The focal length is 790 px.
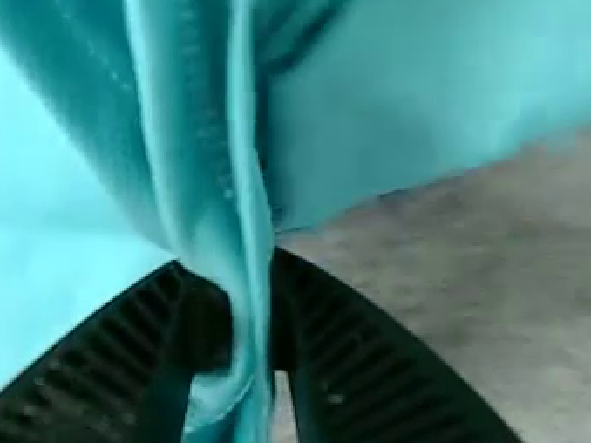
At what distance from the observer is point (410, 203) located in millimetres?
202

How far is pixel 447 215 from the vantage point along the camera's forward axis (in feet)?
0.67

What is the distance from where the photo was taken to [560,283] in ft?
0.70

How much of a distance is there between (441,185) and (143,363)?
0.12 m

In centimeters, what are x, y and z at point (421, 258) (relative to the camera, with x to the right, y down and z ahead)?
(3.3, 1.0, 21.0)

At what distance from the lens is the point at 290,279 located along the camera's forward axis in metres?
0.12

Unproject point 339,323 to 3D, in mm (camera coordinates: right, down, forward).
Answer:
(6, 14, 111)

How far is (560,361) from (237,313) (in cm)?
13.2

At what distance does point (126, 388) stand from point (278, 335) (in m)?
0.03

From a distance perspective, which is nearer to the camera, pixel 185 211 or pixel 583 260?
pixel 185 211

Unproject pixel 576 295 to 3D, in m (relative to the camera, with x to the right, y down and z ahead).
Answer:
(0.074, 0.019, 0.215)

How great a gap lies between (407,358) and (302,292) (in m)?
0.02

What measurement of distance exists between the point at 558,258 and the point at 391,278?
1.71 inches

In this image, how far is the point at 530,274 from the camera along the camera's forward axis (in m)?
0.21

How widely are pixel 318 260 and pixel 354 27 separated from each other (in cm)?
6.9

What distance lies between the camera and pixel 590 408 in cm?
23.4

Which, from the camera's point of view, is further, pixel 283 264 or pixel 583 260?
pixel 583 260

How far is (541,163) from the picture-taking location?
19.6 centimetres

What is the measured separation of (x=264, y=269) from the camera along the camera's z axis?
124mm

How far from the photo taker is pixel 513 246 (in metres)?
0.21
